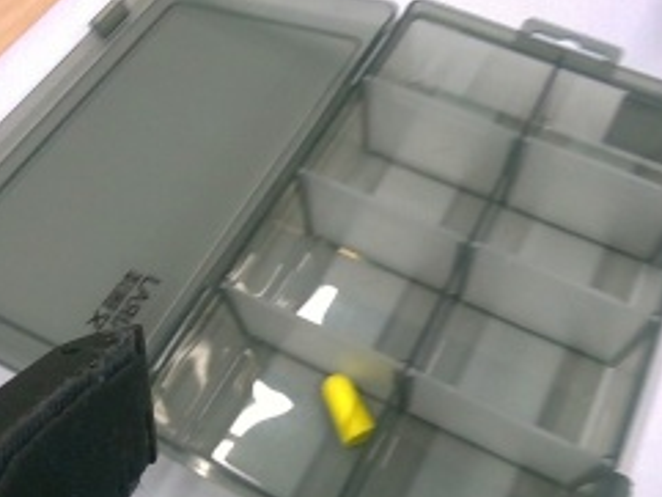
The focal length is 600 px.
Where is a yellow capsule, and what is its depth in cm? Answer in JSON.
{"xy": [352, 418], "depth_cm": 20.0}
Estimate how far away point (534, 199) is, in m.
0.24
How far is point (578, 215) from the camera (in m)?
0.23
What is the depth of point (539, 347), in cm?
22.2
